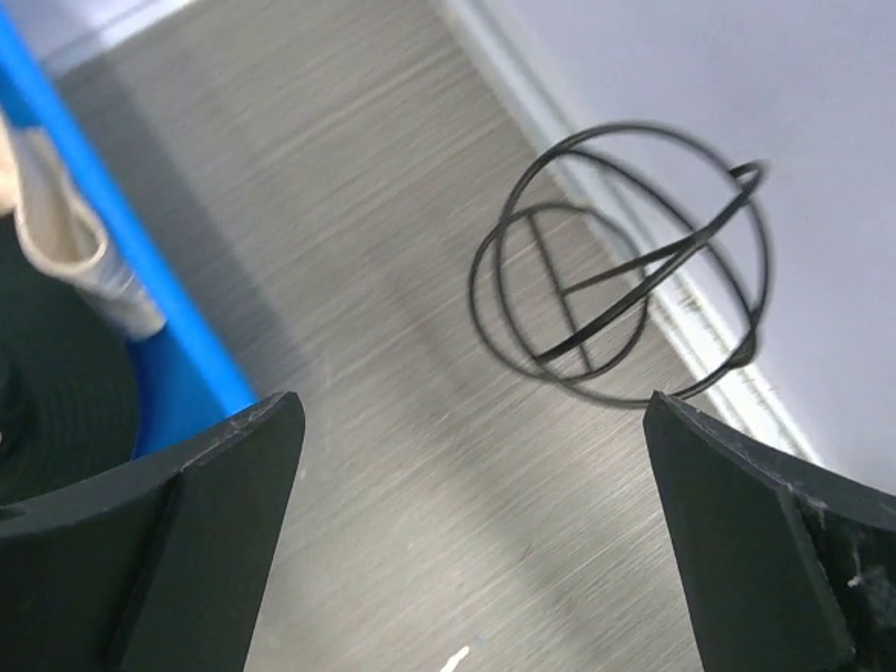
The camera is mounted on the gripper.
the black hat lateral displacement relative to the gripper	25 cm to the left.
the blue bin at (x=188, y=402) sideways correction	21 cm to the left.
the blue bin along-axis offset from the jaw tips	16 cm.
